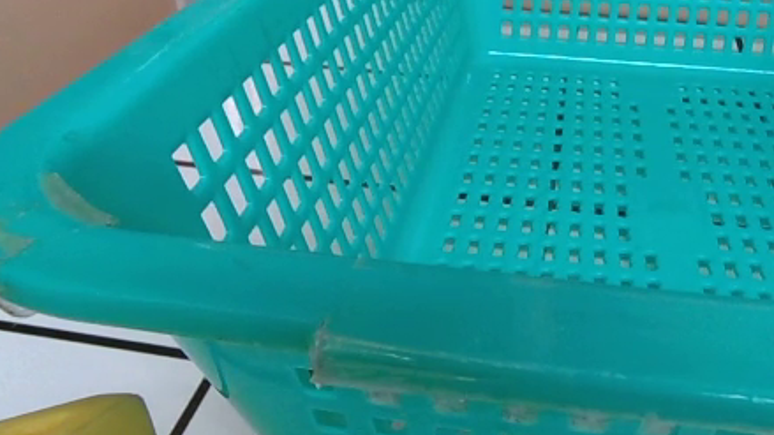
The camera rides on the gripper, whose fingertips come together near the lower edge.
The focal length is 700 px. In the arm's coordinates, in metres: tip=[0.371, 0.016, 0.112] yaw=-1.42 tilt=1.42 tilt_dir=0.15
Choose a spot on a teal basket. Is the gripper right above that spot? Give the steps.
Teal basket: pixel (568, 198)
Spot straight below the gripper: (499, 430)
Offset right in the image: about 0.030 m
Offset up in the image: about 0.172 m
Image right, in the arm's axes = (cos(yaw), sin(yaw)) = (cos(-1.42), sin(-1.42)) = (0.150, -0.989)
Image up, in the arm's axes = (-sin(yaw), cos(yaw)) = (0.989, 0.150)
Move = offset right * image right + offset up * image up = 0.030 * (0.150, -0.989) + 0.172 * (0.989, 0.150) = (0.175, -0.004) m
New position = tip + move = (0.371, 0.016) + (0.175, -0.004) = (0.546, 0.012) m
Distance to move = sqrt(0.175^2 + (-0.004)^2) = 0.175 m
Lined up (within 0.02 m)? 0.175 >= 0.02, so no
